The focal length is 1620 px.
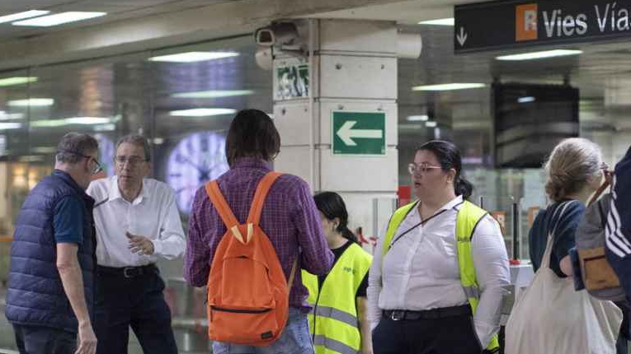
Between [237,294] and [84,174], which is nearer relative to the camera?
[237,294]

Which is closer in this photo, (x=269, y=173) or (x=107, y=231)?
(x=269, y=173)

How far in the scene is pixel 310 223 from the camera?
640cm

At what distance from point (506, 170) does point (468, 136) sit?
4057mm

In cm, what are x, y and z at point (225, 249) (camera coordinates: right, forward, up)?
(-35, 634, -28)

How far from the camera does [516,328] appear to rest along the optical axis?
649cm

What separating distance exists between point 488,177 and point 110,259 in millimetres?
13906

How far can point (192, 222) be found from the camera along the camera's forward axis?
21.4 feet

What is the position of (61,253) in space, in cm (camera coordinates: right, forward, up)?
(-112, 727, -34)

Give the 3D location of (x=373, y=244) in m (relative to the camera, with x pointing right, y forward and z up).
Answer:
(0.41, 11.61, -0.49)

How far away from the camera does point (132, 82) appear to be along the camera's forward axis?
15453 mm

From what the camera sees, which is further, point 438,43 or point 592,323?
point 438,43

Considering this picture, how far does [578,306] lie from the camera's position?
6334mm

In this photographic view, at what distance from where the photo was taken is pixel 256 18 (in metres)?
12.5

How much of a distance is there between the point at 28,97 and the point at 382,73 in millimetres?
5637

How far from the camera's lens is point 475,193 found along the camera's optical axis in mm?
21311

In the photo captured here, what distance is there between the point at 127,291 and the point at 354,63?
14.9 ft

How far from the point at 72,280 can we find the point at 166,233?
1163mm

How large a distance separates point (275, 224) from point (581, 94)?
15796 mm

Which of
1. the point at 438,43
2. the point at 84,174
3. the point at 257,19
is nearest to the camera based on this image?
the point at 84,174

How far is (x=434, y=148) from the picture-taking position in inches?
268

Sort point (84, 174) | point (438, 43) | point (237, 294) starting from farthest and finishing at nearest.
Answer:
point (438, 43), point (84, 174), point (237, 294)

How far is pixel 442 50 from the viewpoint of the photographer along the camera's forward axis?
15.7 m
